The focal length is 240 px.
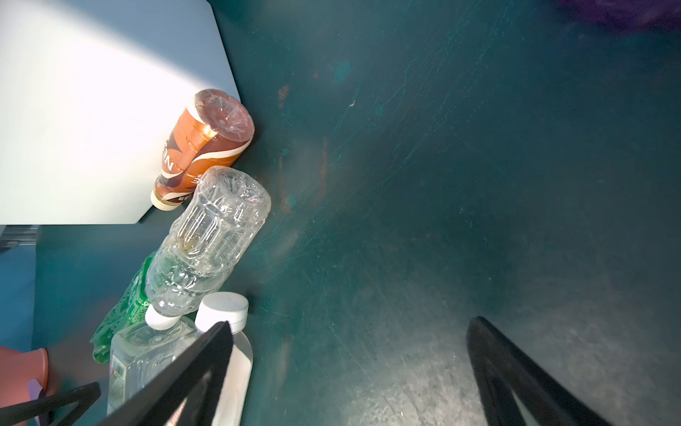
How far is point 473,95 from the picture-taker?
6.09 inches

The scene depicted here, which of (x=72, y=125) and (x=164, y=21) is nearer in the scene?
(x=72, y=125)

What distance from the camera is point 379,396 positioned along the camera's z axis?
6.30 inches

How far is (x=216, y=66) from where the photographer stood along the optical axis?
26.3 centimetres

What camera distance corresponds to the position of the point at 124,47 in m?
0.178

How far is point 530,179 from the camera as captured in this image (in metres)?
0.135

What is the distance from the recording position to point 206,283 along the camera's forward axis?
207 mm

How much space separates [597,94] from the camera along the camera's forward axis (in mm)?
125

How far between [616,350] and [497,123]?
11.9 centimetres

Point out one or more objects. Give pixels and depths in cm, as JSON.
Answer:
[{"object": "brown-labelled bottle", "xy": [199, 147], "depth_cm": 20.9}]

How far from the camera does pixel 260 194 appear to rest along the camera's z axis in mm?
216

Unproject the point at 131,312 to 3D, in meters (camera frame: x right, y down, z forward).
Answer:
(-0.218, 0.113, 0.247)

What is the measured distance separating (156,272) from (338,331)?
161mm

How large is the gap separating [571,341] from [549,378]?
82 millimetres

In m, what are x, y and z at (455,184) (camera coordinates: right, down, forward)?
(0.073, -0.007, 0.153)

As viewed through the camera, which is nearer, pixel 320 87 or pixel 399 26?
pixel 399 26

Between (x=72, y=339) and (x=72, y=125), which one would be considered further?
(x=72, y=339)

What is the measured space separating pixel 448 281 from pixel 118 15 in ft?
0.978
